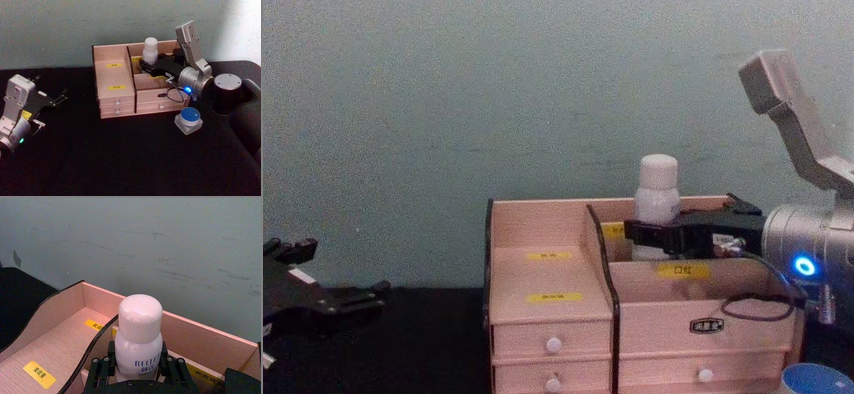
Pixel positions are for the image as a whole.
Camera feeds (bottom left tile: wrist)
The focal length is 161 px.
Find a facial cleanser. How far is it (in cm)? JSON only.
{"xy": [138, 332], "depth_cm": 11.4}
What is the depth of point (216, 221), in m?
0.204
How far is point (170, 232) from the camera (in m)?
0.244
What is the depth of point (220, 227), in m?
0.204
